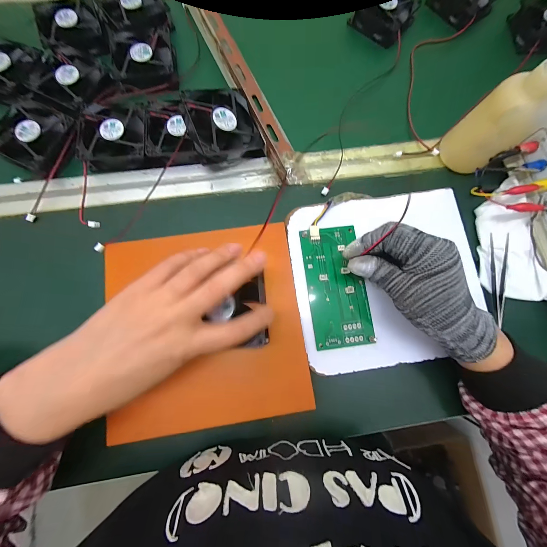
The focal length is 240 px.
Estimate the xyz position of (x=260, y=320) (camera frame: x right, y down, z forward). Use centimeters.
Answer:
(-1.1, 4.0, 20.7)

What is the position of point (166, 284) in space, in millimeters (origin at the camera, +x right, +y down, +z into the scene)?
(-79, 8, 181)

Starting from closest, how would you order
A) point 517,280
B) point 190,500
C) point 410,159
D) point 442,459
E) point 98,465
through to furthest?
point 190,500, point 98,465, point 517,280, point 410,159, point 442,459

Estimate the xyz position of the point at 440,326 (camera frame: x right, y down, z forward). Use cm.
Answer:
(14.0, 4.4, 20.5)

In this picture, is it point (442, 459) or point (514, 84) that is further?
point (442, 459)

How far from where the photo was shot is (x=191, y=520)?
168 mm

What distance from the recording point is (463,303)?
0.199 meters

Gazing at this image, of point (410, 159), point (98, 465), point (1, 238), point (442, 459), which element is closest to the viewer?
point (98, 465)

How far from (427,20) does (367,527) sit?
63.9 cm

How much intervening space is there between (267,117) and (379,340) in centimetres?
32.1

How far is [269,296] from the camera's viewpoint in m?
0.267

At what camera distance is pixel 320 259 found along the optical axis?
0.278 metres

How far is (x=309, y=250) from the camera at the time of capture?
281 mm

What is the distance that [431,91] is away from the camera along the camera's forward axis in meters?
0.460

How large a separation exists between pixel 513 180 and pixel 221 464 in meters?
0.449

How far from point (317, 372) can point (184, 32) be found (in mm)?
513

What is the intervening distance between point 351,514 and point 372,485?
0.028 meters

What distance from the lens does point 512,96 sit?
24.2 cm

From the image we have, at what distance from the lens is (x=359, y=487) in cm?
18.4

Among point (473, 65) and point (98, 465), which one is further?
point (473, 65)

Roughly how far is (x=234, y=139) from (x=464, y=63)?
0.439m

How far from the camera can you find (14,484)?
0.166 metres
